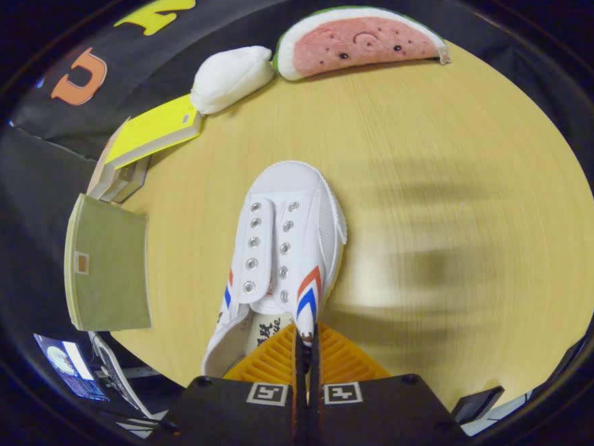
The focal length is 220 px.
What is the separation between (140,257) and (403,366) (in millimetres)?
463

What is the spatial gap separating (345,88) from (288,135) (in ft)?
0.42

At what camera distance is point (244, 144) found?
31.6 centimetres

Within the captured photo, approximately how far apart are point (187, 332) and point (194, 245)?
0.486 ft

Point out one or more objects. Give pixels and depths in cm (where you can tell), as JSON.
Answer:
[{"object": "white plush", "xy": [231, 77]}, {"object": "watermelon-slice plush", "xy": [360, 41]}, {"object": "white canvas shoe", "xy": [282, 258]}, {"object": "green book", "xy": [108, 267]}, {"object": "wooden table", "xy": [444, 189], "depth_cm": 17.7}, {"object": "yellow book", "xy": [156, 129], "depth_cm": 36.9}]

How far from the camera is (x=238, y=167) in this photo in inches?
11.86

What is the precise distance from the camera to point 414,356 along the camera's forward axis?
0.446 feet

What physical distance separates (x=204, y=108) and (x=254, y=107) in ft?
0.32

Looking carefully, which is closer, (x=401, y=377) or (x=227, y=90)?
(x=401, y=377)

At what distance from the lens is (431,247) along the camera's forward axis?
0.17m

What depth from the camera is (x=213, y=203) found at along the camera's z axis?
299 mm

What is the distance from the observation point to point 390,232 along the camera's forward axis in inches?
7.41

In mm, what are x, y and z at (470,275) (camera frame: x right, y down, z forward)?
(152, 50, 142)

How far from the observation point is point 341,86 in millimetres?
270

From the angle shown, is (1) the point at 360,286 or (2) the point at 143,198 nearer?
(1) the point at 360,286

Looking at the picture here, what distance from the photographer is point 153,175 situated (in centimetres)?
44.0

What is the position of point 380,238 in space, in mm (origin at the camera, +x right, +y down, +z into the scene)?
(76, 16, 190)

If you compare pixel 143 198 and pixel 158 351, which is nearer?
pixel 158 351
